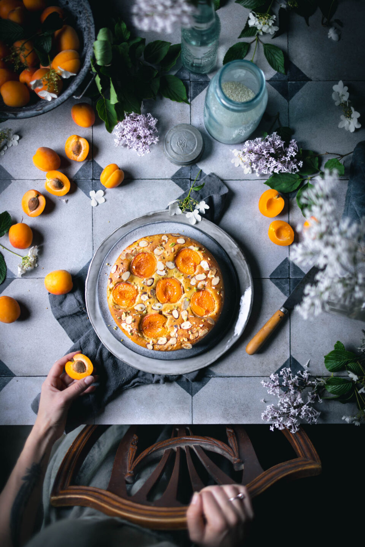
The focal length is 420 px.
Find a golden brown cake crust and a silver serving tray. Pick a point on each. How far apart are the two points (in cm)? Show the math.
Golden brown cake crust: at (165, 291), depth ≈ 73.8 cm
Silver serving tray: at (228, 314), depth ≈ 78.7 cm
Offset in the image plane ≈ 12.3 cm
Depth offset = 78.7 - 73.8 = 4.9 cm
Total distance = √(offset in the image plane² + depth offset²) = √(12.3² + 4.9²) = 13.2 cm
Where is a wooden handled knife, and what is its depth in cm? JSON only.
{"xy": [281, 313], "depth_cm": 79.8}
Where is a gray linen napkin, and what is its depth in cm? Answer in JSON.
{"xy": [92, 343], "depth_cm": 80.5}
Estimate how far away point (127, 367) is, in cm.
80.2
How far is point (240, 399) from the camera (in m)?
0.818
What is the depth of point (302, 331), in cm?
82.7
